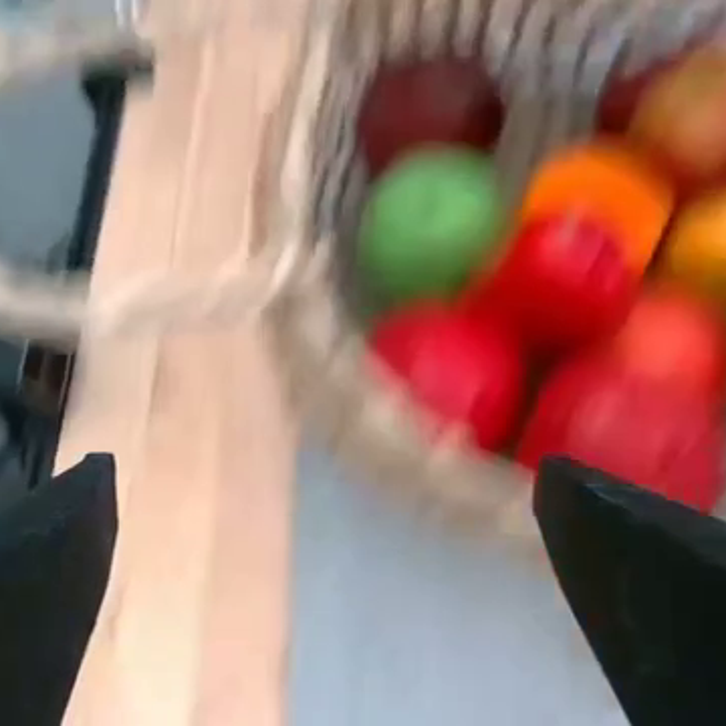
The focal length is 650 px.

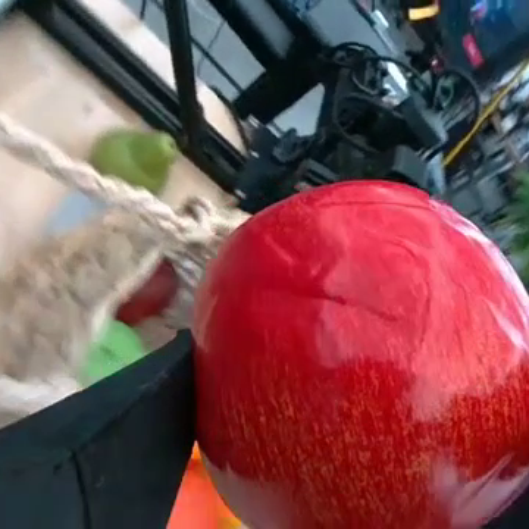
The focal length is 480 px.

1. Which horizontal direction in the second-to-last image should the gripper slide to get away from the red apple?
left
